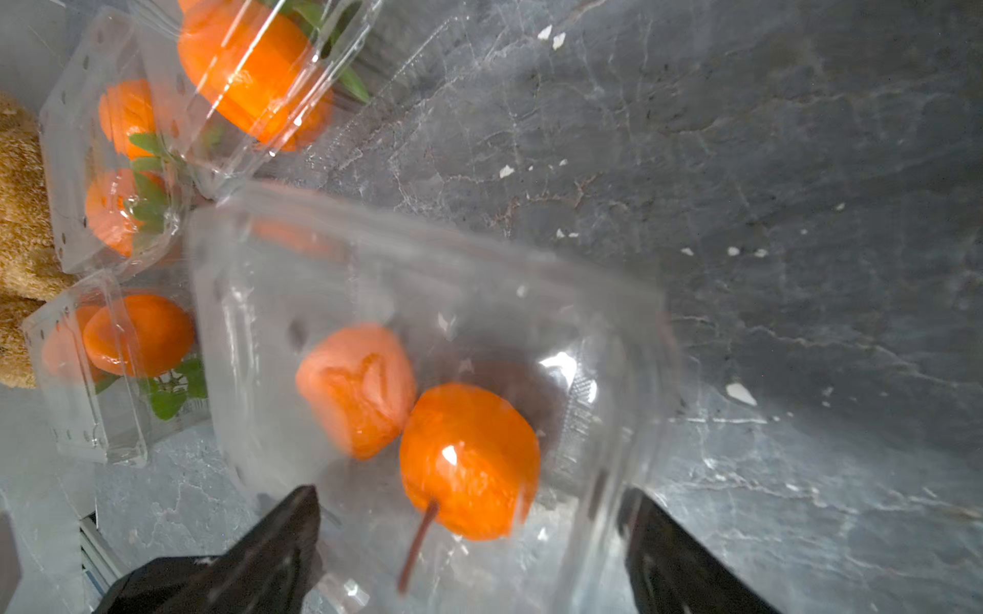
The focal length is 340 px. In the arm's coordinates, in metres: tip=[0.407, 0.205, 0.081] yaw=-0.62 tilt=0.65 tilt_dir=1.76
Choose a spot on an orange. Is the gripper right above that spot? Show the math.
Orange: at (162, 340)
Where the gripper would land: (520, 455)
Offset right in the image ≈ -0.276 m
Offset up in the image ≈ 0.022 m
Image right, in the arm's axes = (cos(yaw), sin(yaw)) = (cos(-0.62), sin(-0.62)) = (0.814, -0.581)
Image up, in the arm's axes = (-sin(yaw), cos(yaw)) = (0.581, 0.814)
Move = offset right × image right + offset up × image up = -0.276 × (0.814, -0.581) + 0.022 × (0.581, 0.814) = (-0.212, 0.178) m
Target = tip + move = (0.407, 0.205) + (-0.212, 0.178) = (0.195, 0.383) m
Length of the move = √((-0.212)² + 0.178²) = 0.277 m
Lined up (within 0.02 m)? 0.277 ≥ 0.02, so no
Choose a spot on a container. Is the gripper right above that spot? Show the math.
Container: at (118, 193)
Where the gripper would land: (520, 455)
Offset right in the image ≈ -0.232 m
Offset up in the image ≈ 0.107 m
Image right, in the arm's axes = (cos(yaw), sin(yaw)) = (cos(-0.62), sin(-0.62)) = (0.814, -0.581)
Image up, in the arm's axes = (-sin(yaw), cos(yaw)) = (0.581, 0.814)
Move = offset right × image right + offset up × image up = -0.232 × (0.814, -0.581) + 0.107 × (0.581, 0.814) = (-0.127, 0.222) m
Target = tip + move = (0.407, 0.205) + (-0.127, 0.222) = (0.280, 0.427) m
Length of the move = √((-0.127)² + 0.222²) = 0.256 m
Lined up (within 0.02 m)? 0.256 ≥ 0.02, so no
